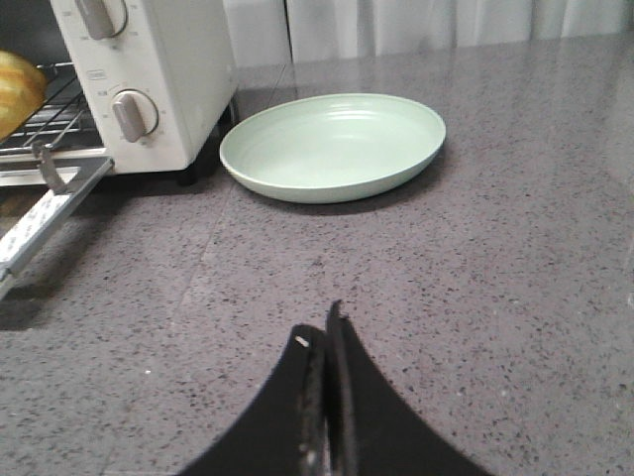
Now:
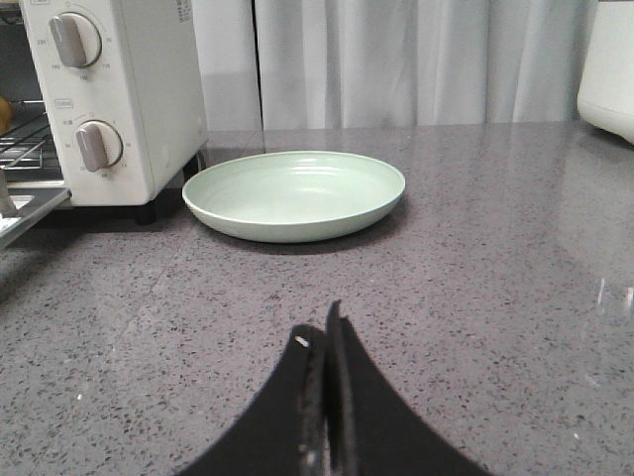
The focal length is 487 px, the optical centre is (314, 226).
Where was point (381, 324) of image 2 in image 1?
[424, 291]
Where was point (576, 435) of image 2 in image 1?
[617, 405]
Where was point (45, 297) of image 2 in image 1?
[103, 270]
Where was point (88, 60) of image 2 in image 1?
[116, 30]
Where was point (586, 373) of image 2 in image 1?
[631, 339]
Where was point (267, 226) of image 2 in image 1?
[306, 190]
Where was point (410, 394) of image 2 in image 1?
[454, 365]
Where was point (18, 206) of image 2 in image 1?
[66, 180]
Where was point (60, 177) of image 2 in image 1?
[101, 143]
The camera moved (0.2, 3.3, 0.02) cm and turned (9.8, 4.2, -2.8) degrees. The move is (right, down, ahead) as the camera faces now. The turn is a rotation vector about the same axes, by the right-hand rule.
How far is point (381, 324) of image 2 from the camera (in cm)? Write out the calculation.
In image 1: (424, 291)
Lens distortion: small
With the camera's turn undone = (424, 291) rotated by (-9.8, -4.2, 2.8) degrees = (385, 382)
Disparity in y = 382 - 324 = 58 px
Pixels from centre = 382 - 226 = 156 px
Depth = (focal length * move down - pixels from centre * move ahead) / disparity = (487 * 3.3 - 156 * 0.02) / 58 = (1607.1 - 3.12) / 58 = 1603.98 / 58 = 27.7 cm
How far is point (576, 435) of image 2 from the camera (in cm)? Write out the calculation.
In image 1: (617, 405)
Lens distortion: small
With the camera's turn undone = (617, 405) rotated by (-9.8, -4.2, 2.8) degrees = (581, 511)
Disparity in y = 511 - 435 = 76 px
Pixels from centre = 511 - 226 = 285 px
Depth = (focal length * move down - pixels from centre * move ahead) / disparity = (487 * 3.3 - 285 * 0.02) / 76 = (1607.1 - 5.7) / 76 = 1601.4 / 76 = 21.1 cm
